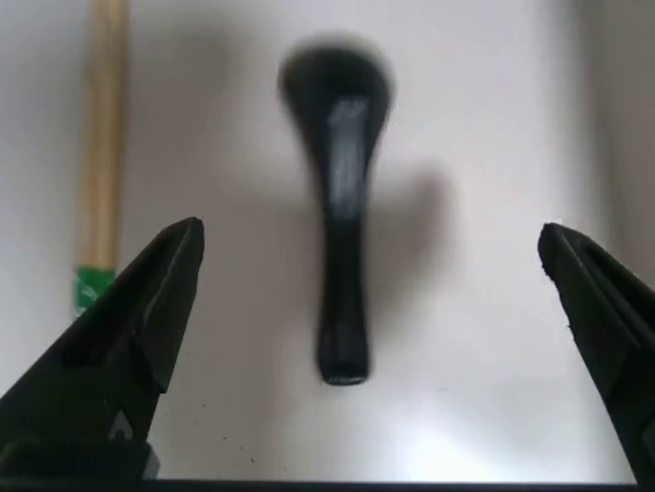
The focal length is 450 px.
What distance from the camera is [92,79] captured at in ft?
0.617

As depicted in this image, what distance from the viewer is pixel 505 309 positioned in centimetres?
19.6

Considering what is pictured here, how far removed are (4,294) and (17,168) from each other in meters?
0.050

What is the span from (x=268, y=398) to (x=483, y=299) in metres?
0.102

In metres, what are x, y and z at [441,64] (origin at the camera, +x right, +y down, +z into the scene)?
(0.052, -0.082, 0.199)

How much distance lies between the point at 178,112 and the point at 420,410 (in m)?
0.163

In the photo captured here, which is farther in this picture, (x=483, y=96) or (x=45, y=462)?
(x=483, y=96)

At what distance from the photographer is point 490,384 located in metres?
0.192

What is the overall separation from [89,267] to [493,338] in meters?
0.169

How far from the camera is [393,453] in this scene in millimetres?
184

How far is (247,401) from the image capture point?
182 mm

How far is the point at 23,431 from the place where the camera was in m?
0.065

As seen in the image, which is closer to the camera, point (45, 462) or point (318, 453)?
point (45, 462)

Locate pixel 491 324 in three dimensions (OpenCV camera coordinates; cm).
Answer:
(7.3, 3.5, 19.5)

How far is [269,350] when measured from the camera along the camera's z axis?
185 mm

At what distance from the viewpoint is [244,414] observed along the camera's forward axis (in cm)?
18.1
